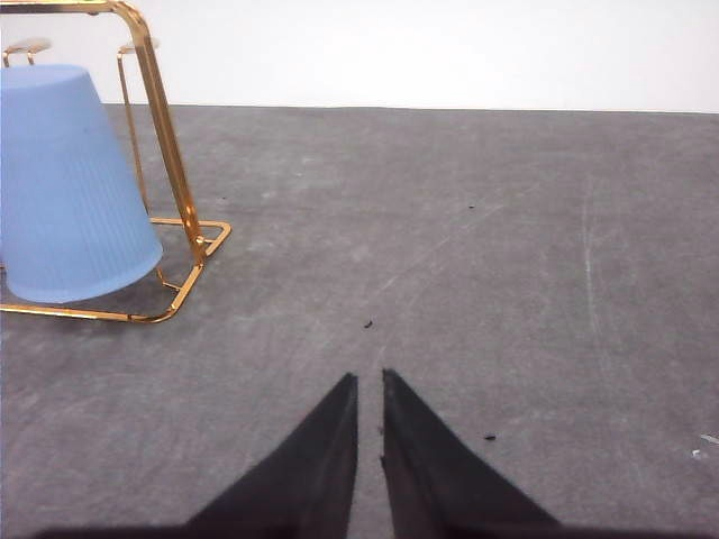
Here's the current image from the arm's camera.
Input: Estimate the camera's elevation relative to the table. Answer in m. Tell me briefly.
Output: It's 0.204 m up.
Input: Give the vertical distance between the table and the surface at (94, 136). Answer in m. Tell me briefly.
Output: It's 0.119 m up.
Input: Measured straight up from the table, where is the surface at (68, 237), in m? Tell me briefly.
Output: It's 0.076 m up.
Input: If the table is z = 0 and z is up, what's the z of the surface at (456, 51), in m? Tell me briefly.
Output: Its height is 0.071 m.
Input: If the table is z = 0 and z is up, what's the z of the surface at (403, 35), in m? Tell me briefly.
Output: Its height is 0.090 m.
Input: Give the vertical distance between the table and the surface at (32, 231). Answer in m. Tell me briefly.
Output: Its height is 0.081 m.
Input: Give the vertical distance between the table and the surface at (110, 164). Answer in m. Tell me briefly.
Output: Its height is 0.103 m.
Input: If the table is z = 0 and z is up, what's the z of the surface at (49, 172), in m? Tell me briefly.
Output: Its height is 0.109 m.
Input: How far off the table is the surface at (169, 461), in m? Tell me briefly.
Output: It's 0.000 m up.
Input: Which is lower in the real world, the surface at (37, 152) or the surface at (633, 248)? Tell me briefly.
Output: It's the surface at (633, 248).
